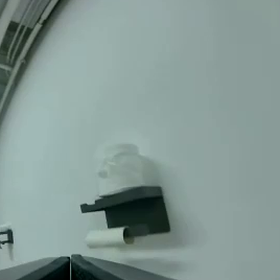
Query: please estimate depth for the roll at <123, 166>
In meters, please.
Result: Maybe 0.311 m.
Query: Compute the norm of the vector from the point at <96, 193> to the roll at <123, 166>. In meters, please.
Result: They're about 0.198 m apart.
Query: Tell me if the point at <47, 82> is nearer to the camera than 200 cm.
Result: yep
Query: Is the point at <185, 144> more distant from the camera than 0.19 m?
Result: yep
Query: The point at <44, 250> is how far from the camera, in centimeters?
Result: Estimated at 51.4 cm.
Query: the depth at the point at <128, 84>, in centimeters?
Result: Estimated at 48.3 cm.
